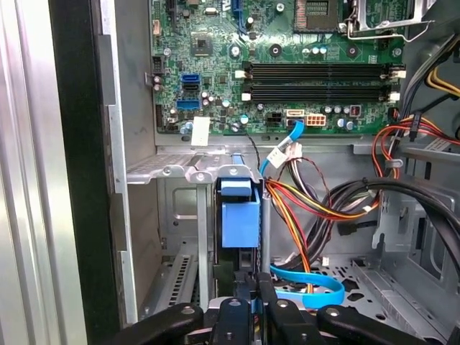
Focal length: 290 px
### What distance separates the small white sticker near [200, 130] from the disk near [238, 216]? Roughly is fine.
10 cm

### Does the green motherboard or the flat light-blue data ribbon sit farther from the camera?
the green motherboard

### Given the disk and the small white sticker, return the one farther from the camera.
the small white sticker

